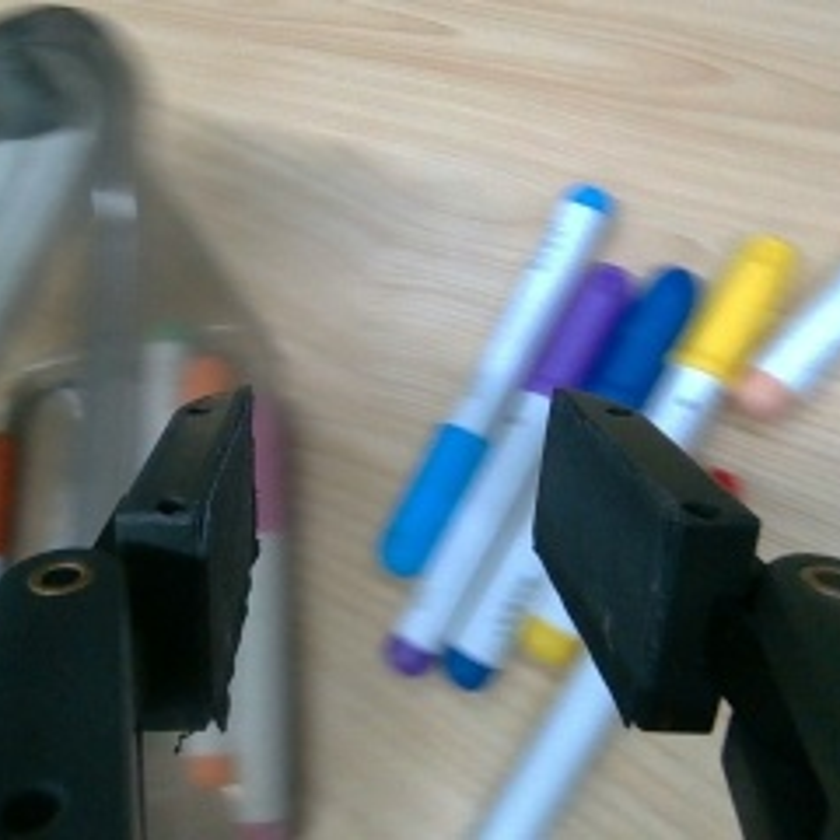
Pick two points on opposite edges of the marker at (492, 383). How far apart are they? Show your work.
Physical span ≈ 13.4 cm
Edges: (393, 568), (598, 189)
Span in pixels = √((598 - 393)² + (568 - 189)²) = 431 px
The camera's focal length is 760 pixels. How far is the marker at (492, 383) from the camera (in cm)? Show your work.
Depth = focal length · physical span / span in pixels = 760 · 13.4 / 431 = 23.6 cm
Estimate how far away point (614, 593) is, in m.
0.08
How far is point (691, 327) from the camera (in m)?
0.22
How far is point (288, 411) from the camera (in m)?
0.27
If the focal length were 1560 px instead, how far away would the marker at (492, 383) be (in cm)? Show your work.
Depth = focal length · physical span / span in pixels = 1560 · 13.4 / 431 = 48.5 cm
